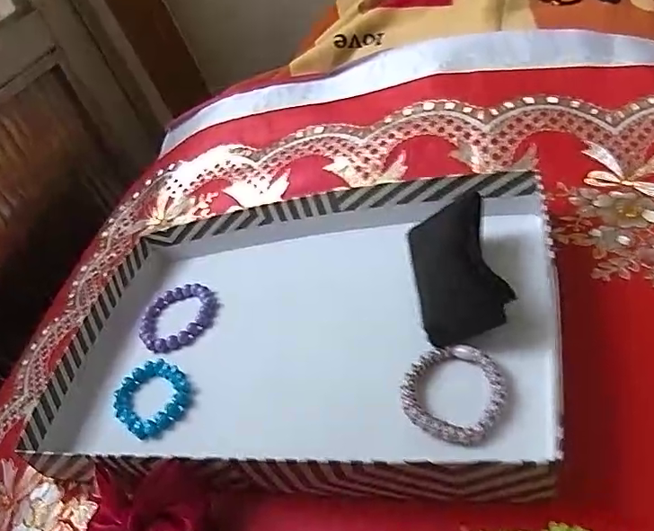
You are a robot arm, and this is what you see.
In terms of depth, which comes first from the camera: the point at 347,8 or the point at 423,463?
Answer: The point at 423,463
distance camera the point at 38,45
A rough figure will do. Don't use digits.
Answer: Six hundred seventy-two millimetres
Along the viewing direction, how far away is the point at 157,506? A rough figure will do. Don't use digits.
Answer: Two hundred fifty-two millimetres
